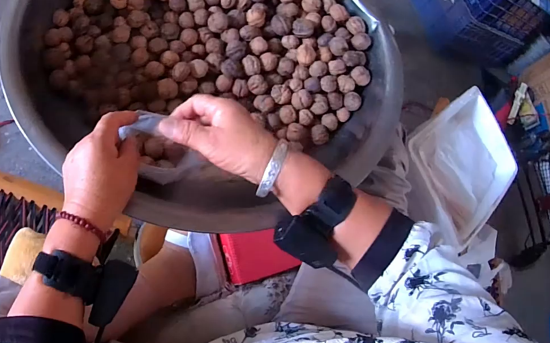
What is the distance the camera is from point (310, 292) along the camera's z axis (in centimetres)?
49.9

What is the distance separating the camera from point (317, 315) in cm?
49.4

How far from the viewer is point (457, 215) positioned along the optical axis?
651 mm

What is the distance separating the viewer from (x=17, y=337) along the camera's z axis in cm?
22.1

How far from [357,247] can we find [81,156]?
0.300 metres

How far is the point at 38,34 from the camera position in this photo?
1.478 ft

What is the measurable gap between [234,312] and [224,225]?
0.190 metres

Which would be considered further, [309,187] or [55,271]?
[309,187]

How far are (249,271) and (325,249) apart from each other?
229 mm

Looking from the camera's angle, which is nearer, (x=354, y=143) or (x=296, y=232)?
(x=296, y=232)

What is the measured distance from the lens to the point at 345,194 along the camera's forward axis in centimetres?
35.2

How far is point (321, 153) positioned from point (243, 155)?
0.963ft

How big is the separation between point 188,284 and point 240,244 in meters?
0.106

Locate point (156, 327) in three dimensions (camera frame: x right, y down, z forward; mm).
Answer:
(-174, 250, 487)

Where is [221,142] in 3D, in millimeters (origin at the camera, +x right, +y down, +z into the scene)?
(-52, -28, 336)

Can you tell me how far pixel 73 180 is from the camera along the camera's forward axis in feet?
0.998

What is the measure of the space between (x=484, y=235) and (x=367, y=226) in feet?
1.919

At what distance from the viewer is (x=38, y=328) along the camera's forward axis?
237 millimetres

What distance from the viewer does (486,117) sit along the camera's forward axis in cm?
73.5

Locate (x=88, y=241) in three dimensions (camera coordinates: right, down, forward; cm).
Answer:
(-16.7, 6.8, 28.3)

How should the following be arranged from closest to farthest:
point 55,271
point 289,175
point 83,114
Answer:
point 55,271
point 289,175
point 83,114

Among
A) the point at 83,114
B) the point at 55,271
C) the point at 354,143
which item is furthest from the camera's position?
the point at 354,143
